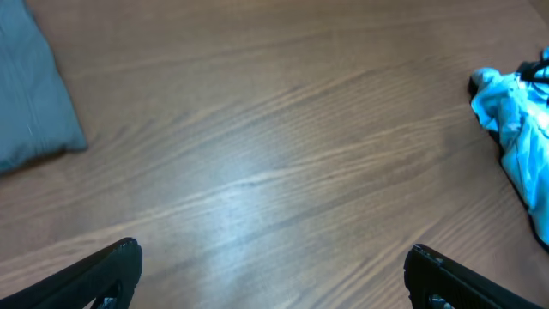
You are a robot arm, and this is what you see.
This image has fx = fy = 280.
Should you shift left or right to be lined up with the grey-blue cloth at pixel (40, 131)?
left
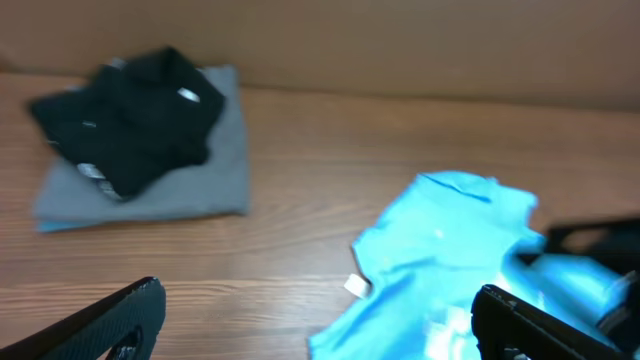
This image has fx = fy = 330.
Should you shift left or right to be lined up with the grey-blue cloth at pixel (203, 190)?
left
